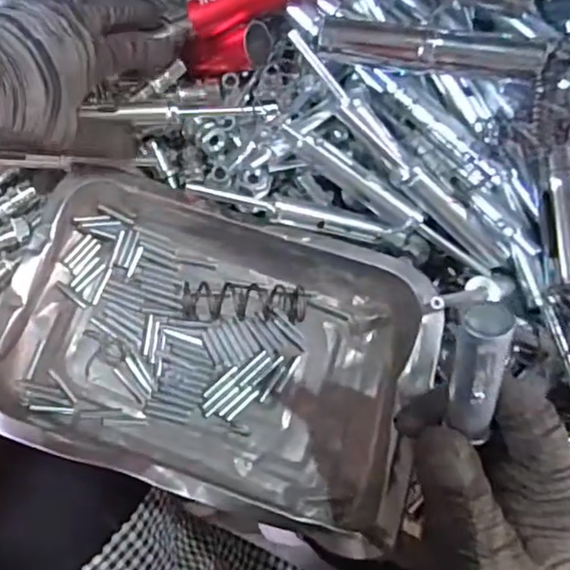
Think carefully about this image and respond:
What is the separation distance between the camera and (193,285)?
1.330 feet

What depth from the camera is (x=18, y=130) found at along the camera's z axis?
309mm

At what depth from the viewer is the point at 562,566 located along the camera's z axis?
0.972 feet

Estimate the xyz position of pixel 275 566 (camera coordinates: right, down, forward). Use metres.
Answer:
(-0.021, 0.289, 0.659)

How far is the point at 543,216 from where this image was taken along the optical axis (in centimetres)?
39.8

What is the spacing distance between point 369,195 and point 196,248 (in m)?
0.118

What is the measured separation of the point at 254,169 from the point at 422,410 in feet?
0.564

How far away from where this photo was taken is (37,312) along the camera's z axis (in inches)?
14.61

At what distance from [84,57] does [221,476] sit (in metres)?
0.264

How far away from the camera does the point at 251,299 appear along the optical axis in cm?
41.1

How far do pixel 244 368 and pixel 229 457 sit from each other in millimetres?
56

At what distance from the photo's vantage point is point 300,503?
0.374 metres

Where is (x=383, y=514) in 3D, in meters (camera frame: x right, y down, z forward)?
(0.046, 0.123, 0.360)

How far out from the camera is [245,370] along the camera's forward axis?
1.296 feet

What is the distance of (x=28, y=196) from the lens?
0.376 meters

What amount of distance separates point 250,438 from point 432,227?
0.566 ft

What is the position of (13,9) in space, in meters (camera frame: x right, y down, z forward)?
(-0.161, -0.165, 0.315)

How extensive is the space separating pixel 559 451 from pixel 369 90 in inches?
9.31
